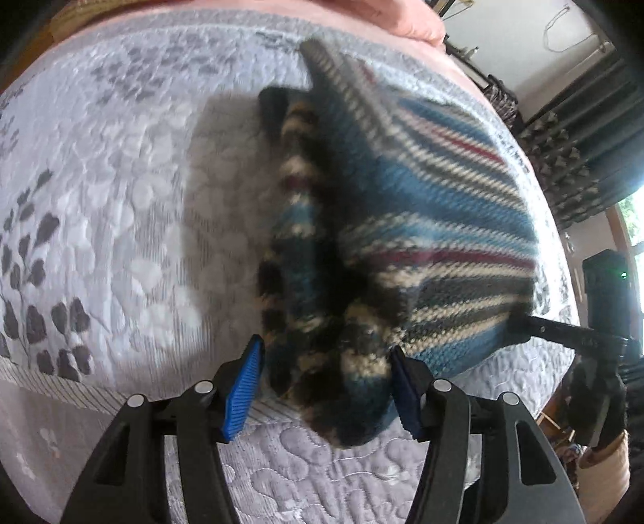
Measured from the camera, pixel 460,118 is 17 centimetres away.
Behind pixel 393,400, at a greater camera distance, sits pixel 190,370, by 2 centimetres.
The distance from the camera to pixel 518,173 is 43 centimetres.
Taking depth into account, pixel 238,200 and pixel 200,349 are 9 centimetres apart.
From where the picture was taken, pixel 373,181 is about 9 centimetres away.
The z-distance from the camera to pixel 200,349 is 12 centimetres.
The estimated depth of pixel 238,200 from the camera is 15 centimetres.
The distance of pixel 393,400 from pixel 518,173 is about 65 centimetres.
